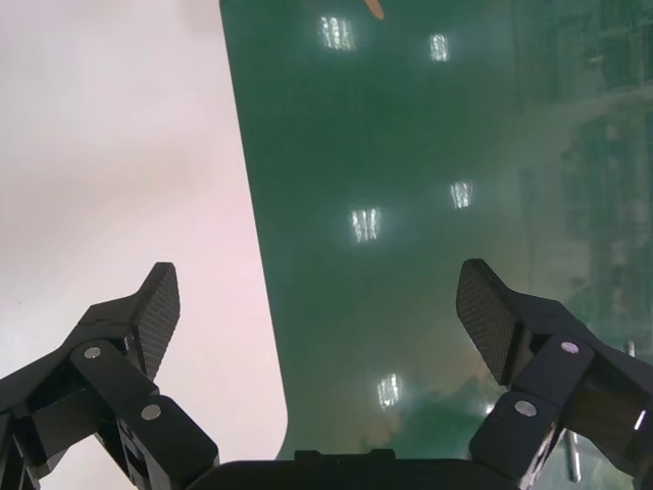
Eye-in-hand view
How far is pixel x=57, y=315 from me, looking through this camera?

Looks like 28.2 cm.

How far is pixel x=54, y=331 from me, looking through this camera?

Looks like 27.9 cm.

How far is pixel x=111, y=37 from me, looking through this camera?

Looks like 30.9 cm.

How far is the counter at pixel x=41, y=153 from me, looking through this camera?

Looks like 27.5 cm.

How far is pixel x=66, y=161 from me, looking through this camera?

Looks like 28.6 cm.

